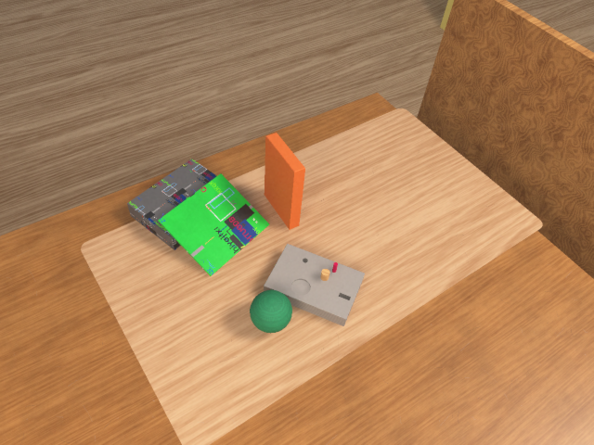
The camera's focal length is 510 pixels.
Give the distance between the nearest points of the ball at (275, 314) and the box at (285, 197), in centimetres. 13
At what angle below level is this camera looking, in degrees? 51
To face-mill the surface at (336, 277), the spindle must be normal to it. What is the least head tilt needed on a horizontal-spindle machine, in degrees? 90
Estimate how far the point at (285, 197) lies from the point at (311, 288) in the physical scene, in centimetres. 15
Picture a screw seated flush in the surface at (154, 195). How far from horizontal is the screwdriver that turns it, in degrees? 90
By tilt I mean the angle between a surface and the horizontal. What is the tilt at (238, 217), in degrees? 22
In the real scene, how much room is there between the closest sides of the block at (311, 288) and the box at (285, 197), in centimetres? 4
